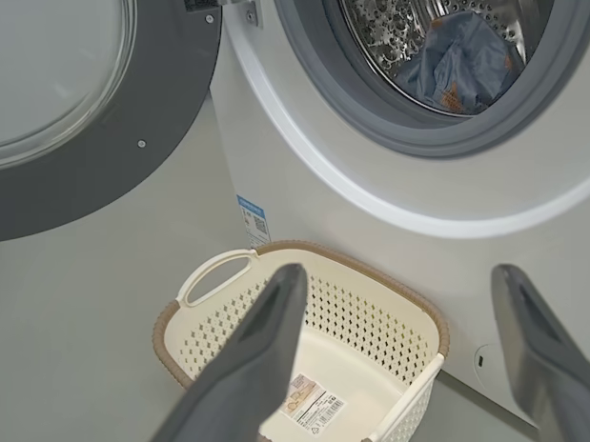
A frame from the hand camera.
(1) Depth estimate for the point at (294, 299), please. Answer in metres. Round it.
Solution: Roughly 0.10 m
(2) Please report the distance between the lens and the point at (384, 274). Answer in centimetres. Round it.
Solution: Roughly 56 cm
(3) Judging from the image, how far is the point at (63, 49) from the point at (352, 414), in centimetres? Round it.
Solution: Roughly 50 cm
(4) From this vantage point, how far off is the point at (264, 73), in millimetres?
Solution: Roughly 607 mm
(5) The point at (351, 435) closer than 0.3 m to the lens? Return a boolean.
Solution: False
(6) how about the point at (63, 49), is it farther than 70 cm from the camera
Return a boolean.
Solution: False
